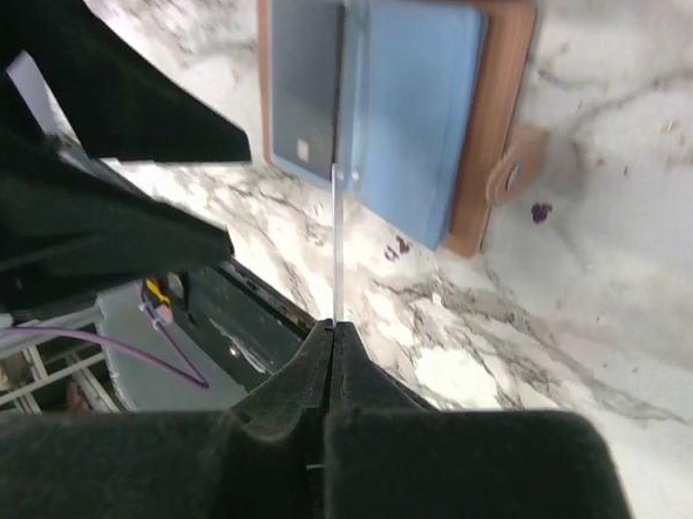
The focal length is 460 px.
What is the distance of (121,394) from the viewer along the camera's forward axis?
961mm

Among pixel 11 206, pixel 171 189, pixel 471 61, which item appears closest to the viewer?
pixel 11 206

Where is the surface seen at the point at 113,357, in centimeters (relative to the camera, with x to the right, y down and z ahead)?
(-45.6, 19.3, 89.9)

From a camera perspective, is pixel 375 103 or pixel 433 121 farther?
pixel 375 103

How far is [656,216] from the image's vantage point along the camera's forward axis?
6.17 inches

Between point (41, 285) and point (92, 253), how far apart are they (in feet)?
0.077

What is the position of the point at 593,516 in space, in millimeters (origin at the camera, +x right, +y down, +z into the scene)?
(16, 16, 28)

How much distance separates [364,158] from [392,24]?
6.5cm

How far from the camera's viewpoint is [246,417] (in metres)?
0.071

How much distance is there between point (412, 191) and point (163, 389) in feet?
2.038

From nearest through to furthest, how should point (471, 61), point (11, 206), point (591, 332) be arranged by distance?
point (11, 206)
point (471, 61)
point (591, 332)

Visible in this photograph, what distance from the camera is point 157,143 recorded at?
21.0 cm

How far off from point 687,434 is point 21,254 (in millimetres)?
249

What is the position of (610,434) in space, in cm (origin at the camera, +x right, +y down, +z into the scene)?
(11.7, 7.7, 19.7)

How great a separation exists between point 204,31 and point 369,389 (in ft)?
0.986

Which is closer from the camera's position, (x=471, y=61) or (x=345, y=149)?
(x=471, y=61)

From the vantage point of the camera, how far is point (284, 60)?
0.245 metres

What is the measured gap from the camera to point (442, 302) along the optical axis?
0.793 feet

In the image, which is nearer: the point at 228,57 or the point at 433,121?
the point at 433,121

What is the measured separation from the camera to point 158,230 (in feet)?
0.521

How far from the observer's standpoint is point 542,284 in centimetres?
19.7

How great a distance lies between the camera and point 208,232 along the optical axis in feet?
0.546

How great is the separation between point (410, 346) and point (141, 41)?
32.3 centimetres
